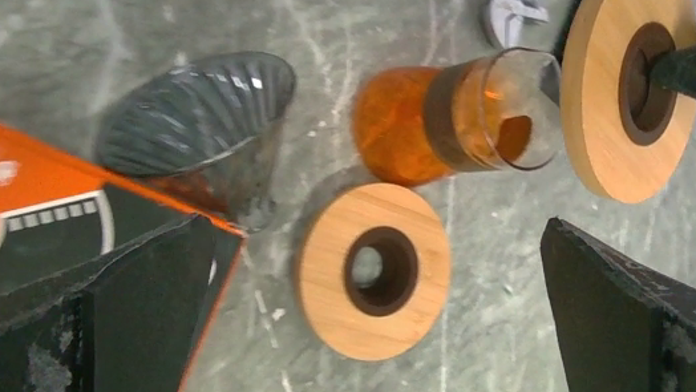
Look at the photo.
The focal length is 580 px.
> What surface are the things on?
A mottled grey surface
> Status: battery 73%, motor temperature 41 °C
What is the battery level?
73%
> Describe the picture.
A gripper's dark fingers reach over a grey surface with a ribbed dark see-through cone, an orange and clear vessel, two round wooden pieces with holes, and an orange and black item.
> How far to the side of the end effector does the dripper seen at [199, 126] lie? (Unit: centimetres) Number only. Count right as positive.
-11.7
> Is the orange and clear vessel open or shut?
Open
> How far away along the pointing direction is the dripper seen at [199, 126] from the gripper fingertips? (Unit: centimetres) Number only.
15.5
